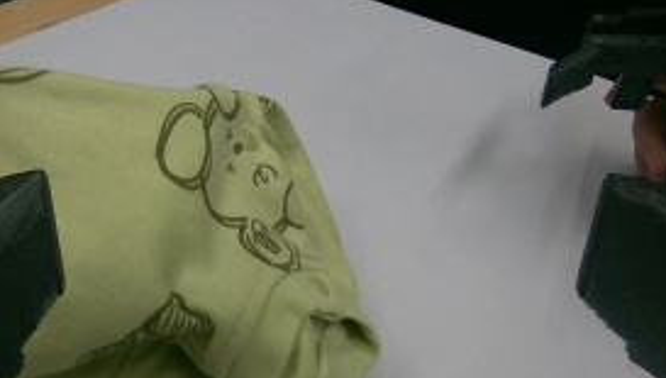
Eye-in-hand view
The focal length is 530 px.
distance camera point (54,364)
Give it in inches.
About 6.0 inches
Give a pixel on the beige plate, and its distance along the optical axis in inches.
Not in this picture
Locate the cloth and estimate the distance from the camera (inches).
(167,198), 6.5 inches
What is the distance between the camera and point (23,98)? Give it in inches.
About 6.4 inches
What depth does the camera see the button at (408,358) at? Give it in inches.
No button visible
